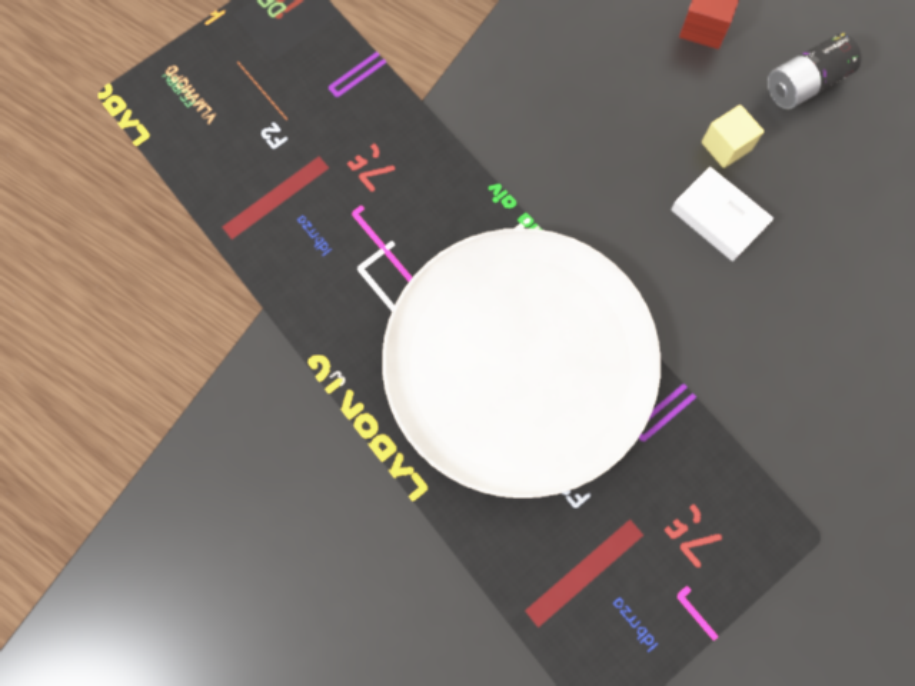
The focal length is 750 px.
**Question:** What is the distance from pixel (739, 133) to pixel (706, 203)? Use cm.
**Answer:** 5.8

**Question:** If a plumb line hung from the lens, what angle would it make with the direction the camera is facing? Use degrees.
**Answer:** 15

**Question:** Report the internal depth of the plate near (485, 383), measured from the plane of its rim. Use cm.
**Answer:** 1.5

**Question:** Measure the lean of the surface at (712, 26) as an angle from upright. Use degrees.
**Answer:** 0

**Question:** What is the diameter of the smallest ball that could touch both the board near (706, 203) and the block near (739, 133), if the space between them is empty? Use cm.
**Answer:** 1.6

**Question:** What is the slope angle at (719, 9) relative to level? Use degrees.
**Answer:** 1

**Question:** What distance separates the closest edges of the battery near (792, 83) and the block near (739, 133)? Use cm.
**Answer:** 4.1

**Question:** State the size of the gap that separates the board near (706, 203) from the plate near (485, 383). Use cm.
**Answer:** 7.3

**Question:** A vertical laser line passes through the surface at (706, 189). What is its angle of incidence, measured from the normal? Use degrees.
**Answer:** 0

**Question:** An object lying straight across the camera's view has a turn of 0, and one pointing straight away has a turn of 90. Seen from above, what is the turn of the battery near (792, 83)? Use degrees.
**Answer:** 30

